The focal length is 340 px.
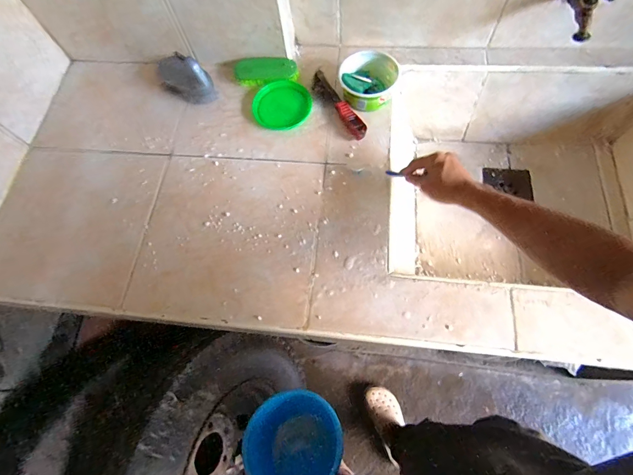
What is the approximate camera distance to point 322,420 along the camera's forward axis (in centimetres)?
53.7

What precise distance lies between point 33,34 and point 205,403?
84.6cm

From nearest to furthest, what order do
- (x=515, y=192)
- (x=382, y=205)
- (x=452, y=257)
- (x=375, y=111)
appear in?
(x=382, y=205) < (x=375, y=111) < (x=452, y=257) < (x=515, y=192)

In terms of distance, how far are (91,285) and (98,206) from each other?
146 millimetres

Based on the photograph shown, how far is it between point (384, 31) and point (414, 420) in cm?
123.4

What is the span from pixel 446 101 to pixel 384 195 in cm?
34.2

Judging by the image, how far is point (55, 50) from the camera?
2.433 ft

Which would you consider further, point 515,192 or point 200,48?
point 515,192

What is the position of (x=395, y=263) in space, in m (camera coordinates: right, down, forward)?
(0.168, 0.055, 0.711)

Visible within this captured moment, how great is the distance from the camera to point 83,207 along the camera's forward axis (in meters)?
0.613

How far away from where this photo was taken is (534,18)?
25.27 inches

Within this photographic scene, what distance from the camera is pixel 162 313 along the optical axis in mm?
538

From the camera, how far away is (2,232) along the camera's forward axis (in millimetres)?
618

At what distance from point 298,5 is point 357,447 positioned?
1.330 meters

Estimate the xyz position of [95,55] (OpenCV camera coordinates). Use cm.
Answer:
(-50.2, -41.4, 76.8)

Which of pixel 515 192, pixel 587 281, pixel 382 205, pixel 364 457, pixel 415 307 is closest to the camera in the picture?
pixel 587 281

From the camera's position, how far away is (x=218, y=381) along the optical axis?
0.779 m

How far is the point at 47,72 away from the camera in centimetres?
72.8

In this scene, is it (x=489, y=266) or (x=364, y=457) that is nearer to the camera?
(x=489, y=266)

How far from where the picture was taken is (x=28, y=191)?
0.647 meters

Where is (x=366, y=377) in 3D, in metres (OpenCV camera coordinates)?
(0.190, 0.528, 1.258)

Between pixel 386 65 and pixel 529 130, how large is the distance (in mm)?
403

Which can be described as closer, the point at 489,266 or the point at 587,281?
the point at 587,281
